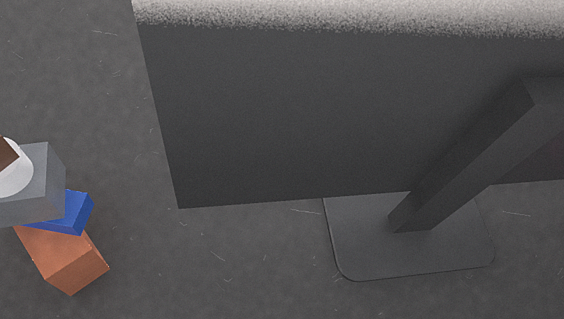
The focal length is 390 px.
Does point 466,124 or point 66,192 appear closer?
point 466,124

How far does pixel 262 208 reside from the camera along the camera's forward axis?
517mm

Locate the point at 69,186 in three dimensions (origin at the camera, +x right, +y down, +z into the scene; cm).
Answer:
(-27.0, 3.4, 49.6)

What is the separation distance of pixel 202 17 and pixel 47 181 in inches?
9.11

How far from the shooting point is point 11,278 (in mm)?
433

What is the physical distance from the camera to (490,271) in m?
0.516

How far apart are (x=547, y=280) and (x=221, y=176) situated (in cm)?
45.8

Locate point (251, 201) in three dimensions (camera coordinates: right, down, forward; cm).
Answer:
(-3.3, 4.5, 42.4)

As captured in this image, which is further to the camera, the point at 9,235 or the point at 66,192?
the point at 9,235

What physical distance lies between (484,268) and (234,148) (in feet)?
1.281

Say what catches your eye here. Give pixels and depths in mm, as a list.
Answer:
- monitor (364, 110): 305 mm
- block (33, 196): 329 mm

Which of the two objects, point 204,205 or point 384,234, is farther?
point 384,234

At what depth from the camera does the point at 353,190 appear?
0.439 metres

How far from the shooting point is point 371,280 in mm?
482

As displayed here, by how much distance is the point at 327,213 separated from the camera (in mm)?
516

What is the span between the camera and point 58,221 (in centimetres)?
37.0

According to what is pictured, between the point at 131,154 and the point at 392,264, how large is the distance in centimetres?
37.1

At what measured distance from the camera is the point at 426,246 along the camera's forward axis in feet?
1.676
